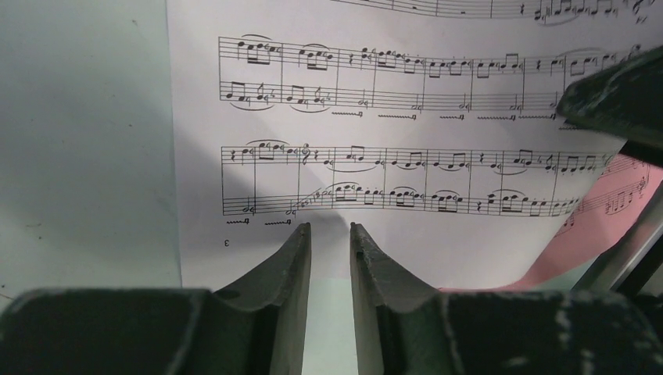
Laterally, the white page at (449, 90) lies away from the gripper tips by 55 mm to the right.
The approach-axis offset between the TCP and the white page at (449, 90) is 52 mm.
